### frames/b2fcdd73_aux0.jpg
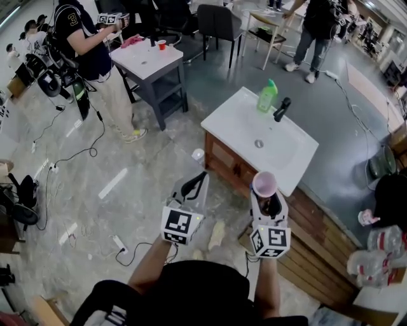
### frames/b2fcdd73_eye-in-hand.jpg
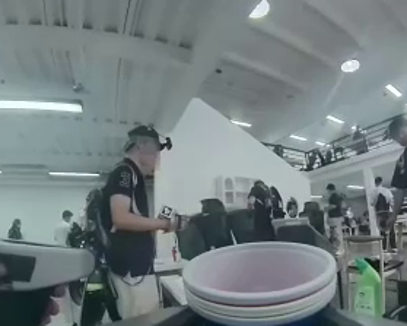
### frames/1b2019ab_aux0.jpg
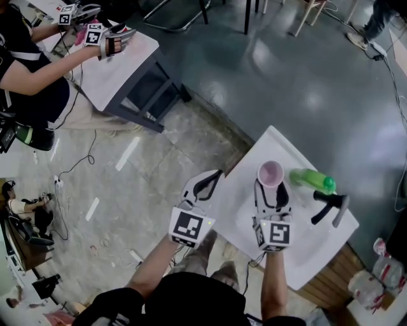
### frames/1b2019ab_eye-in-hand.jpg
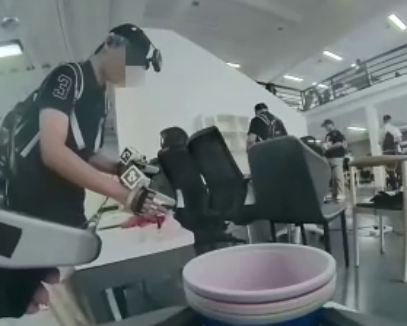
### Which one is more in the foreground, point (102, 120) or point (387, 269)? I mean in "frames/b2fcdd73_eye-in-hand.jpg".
Point (387, 269)

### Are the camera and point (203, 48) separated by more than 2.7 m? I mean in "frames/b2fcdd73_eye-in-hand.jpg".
Nope

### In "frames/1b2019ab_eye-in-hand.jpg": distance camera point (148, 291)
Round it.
Approximately 1.3 m

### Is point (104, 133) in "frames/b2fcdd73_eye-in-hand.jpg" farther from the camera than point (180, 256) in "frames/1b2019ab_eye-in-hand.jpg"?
Yep

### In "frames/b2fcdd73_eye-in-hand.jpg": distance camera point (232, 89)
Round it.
Approximately 7.9 m

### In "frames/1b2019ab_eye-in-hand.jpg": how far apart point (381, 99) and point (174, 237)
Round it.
Approximately 5.9 m

